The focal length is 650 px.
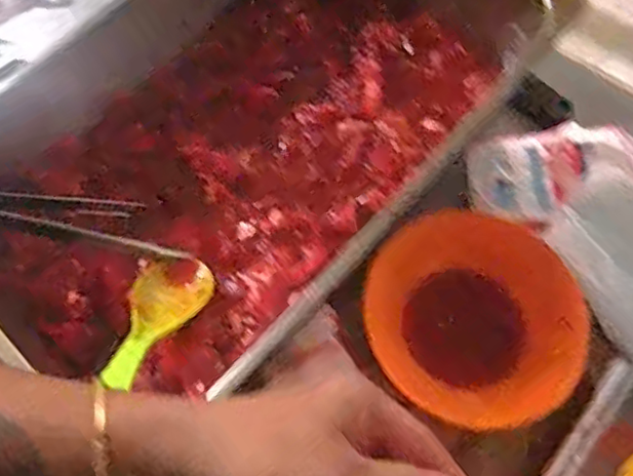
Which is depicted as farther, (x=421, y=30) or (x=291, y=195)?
(x=421, y=30)

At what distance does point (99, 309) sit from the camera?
21.83 inches

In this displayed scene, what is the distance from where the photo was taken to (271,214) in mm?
584

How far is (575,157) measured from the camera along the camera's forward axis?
2.035 feet

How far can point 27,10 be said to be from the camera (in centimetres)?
73.4

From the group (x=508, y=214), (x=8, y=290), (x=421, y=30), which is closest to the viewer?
(x=8, y=290)

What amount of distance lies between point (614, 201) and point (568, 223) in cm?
6.2

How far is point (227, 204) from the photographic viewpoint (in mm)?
588

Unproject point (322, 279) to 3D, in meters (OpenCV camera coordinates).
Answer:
(0.004, 0.028, 0.460)

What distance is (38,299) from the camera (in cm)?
53.6

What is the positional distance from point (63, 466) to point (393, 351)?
31.1 centimetres

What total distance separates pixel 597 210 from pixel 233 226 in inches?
12.79

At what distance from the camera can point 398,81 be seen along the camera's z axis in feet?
2.080

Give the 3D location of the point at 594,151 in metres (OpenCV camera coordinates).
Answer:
(0.261, -0.083, 0.621)

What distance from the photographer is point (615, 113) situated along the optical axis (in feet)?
2.246

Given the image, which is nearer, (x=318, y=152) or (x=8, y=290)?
(x=8, y=290)

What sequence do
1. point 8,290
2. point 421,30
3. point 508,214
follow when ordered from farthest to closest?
point 421,30
point 508,214
point 8,290

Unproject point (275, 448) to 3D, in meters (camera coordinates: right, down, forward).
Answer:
(-0.020, 0.096, 0.311)

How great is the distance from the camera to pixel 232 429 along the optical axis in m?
0.314

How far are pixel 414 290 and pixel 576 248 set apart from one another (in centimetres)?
13.8

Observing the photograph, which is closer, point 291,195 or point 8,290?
point 8,290

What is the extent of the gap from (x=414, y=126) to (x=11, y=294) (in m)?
0.387
